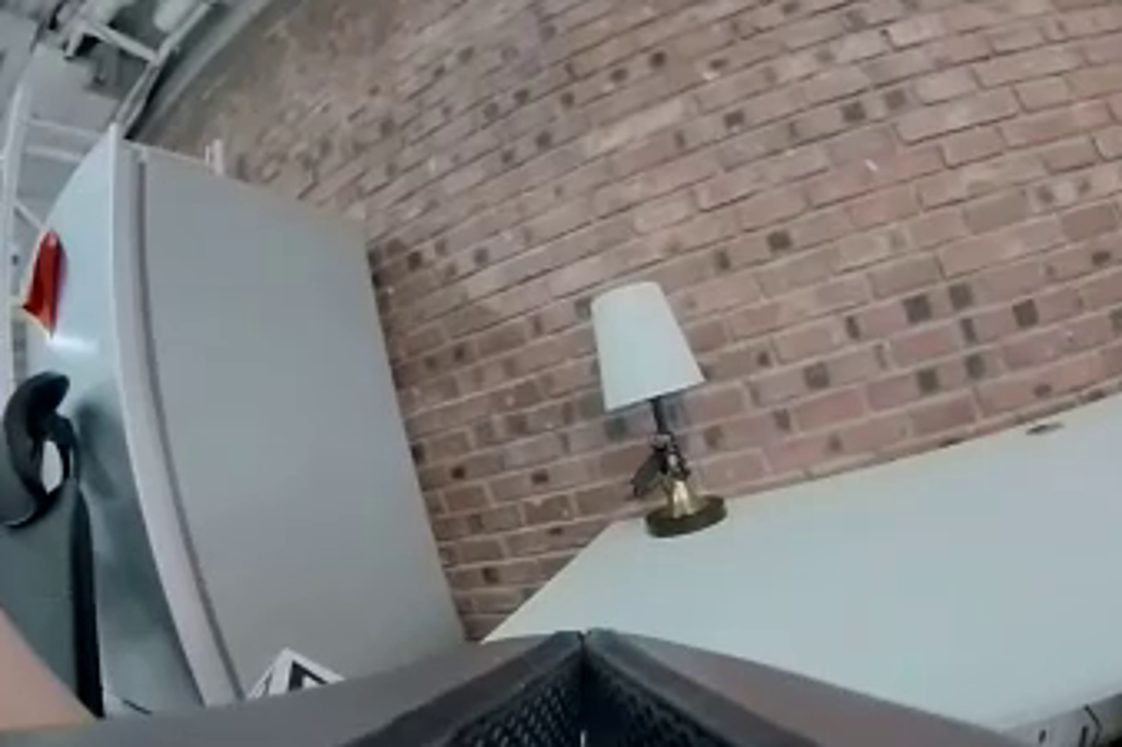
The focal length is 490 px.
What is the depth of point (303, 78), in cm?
123.8
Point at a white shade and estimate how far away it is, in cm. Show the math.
Location: (648, 360)
Edge pixels: (628, 286), (655, 396)
Apparent size = √((655 − 628)² + (396 − 286)²) = 113 px
Physical size ≈ 17.5 cm
Depth = focal length × physical size ÷ apparent size = 490 × 17.5 ÷ 113 = 75.9 cm
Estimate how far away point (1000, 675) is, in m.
0.23
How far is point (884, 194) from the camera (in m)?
0.75
